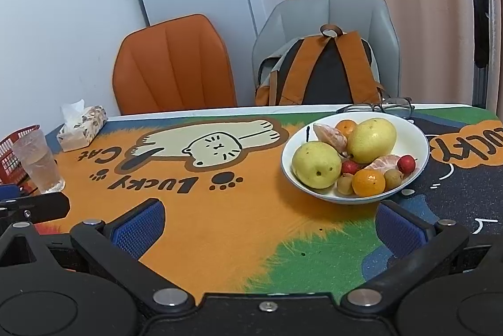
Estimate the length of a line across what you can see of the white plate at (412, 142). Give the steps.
Actual span ≈ 20.1 cm
Edges: (281, 157), (428, 157)
Span in the image = 428 - 281 = 147 px
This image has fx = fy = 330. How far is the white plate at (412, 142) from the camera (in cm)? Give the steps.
Depth = focal length · actual span / span in the image = 330 · 20.1 / 147 = 45.1 cm
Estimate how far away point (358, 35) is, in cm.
86.8
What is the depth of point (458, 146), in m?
0.45
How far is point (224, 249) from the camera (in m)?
0.38
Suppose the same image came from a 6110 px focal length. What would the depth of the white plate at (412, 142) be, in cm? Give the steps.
Depth = focal length · actual span / span in the image = 6110 · 20.1 / 147 = 835.4 cm
